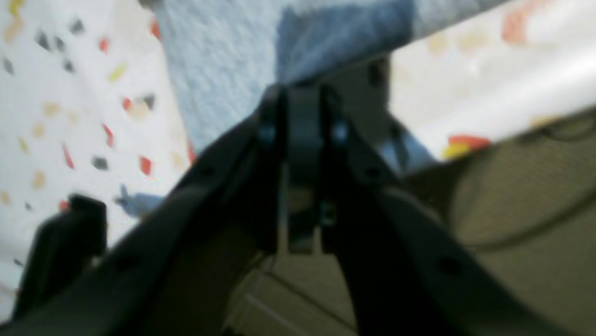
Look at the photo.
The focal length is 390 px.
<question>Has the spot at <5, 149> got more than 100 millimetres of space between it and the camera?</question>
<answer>Yep.</answer>
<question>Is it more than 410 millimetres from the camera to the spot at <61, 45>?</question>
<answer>Nope.</answer>
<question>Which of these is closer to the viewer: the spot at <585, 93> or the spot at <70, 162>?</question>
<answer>spot at <585, 93></answer>
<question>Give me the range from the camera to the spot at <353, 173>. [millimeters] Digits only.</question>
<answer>87</answer>
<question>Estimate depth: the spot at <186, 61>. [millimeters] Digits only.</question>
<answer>158</answer>
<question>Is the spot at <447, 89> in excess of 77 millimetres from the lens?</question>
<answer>Yep.</answer>
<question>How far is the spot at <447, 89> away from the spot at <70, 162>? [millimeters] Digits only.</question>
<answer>187</answer>
